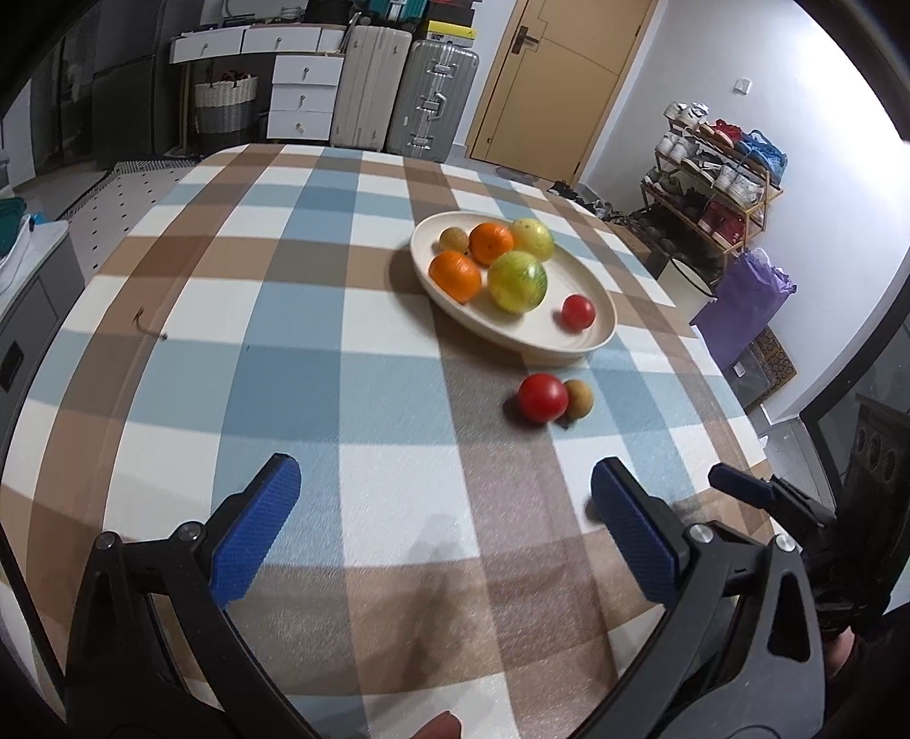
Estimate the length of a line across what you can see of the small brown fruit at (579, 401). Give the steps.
Physical span: about 2.6 cm
Edge pixels: (577, 379), (581, 418)
Span in the image = sqrt((581 - 577)^2 + (418 - 379)^2) = 39 px
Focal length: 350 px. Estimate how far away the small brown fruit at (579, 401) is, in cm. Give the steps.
Distance from the camera = focal length * physical span / span in the image = 350 * 2.6 / 39 = 23.3 cm
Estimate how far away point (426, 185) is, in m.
0.445
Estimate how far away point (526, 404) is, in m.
0.208
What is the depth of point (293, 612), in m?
0.110
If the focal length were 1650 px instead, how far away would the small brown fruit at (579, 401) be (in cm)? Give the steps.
Distance from the camera = focal length * physical span / span in the image = 1650 * 2.6 / 39 = 110.0 cm
